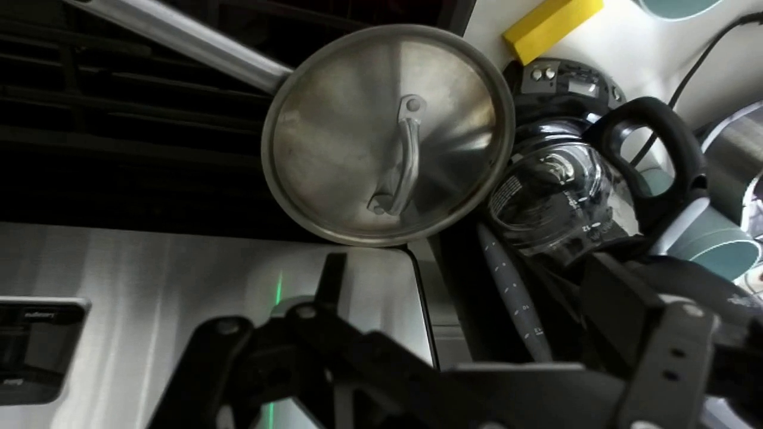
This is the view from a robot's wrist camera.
I need the width of the lid.
1) 10.4 inches 2) 14.7 inches 3) 5.2 inches 4) 7.4 inches
Answer: 4
How much distance lies between the arched handle at (410,164) and the lid at (357,143), point to point?
1) 4.2 inches 2) 2.7 inches 3) 1.8 inches
Answer: 3
